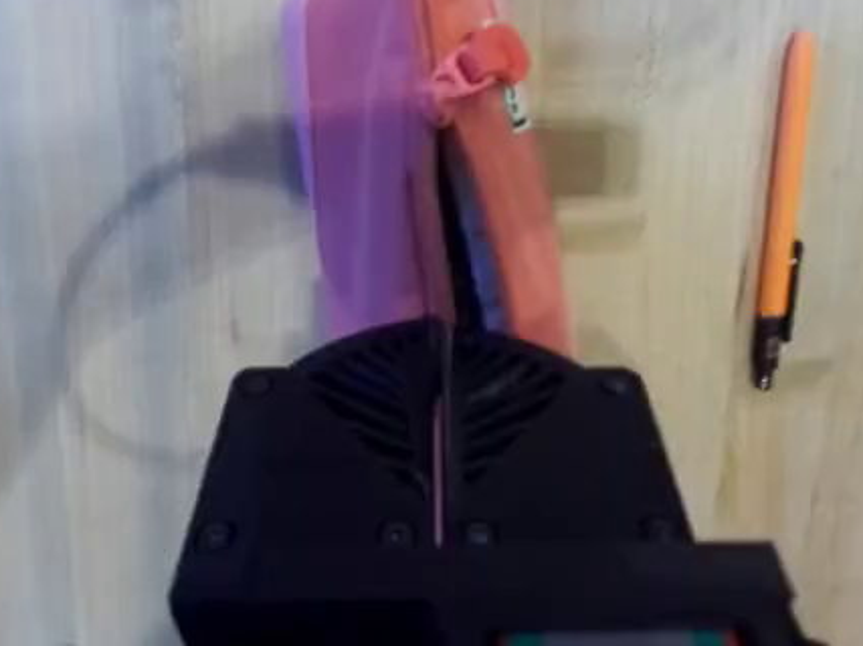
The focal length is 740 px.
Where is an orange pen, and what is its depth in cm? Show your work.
Pixel: (783, 249)
Edge pixels: (767, 389), (807, 34)
Size in pixels = √((807 - 767)² + (389 - 34)²) = 357 px
Actual size ≈ 14.5 cm
Depth = focal length · actual size / size in pixels = 740 · 14.5 / 357 = 30.1 cm
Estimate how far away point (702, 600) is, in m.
0.105
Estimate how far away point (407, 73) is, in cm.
19.5
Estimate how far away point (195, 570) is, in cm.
11.5
